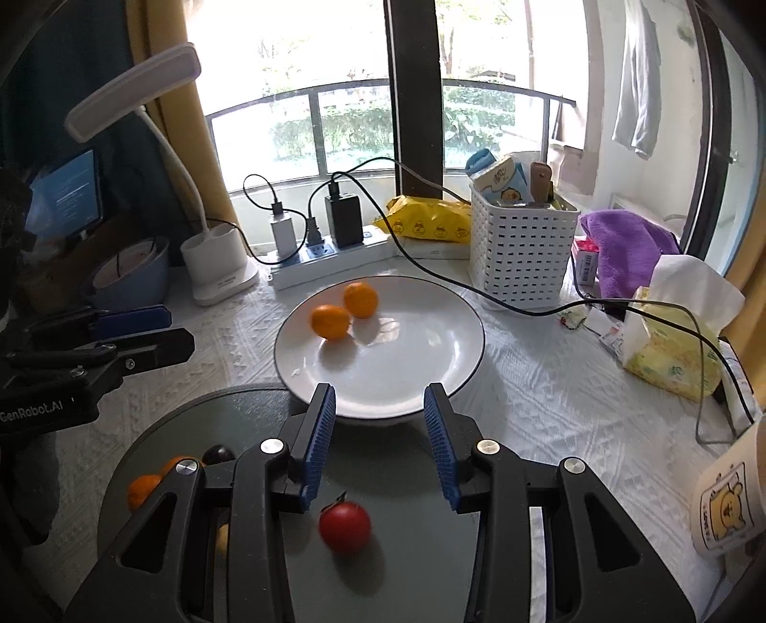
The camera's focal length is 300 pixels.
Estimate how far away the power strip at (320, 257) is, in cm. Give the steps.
True size ~ 16.5 cm
Edge pixels: (270, 272), (390, 237)
Apparent size = sqrt((390 - 270)**2 + (272 - 237)**2) = 125 px
Depth = focal length * true size / apparent size = 300 * 16.5 / 125 = 39.6 cm
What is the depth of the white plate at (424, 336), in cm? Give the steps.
True size ~ 17.2 cm
Edge pixels: (275, 362), (483, 333)
Apparent size = sqrt((483 - 275)**2 + (362 - 333)**2) = 210 px
Depth = focal length * true size / apparent size = 300 * 17.2 / 210 = 24.6 cm
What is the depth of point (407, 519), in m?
0.149
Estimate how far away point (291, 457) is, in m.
0.073
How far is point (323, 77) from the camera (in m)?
1.311
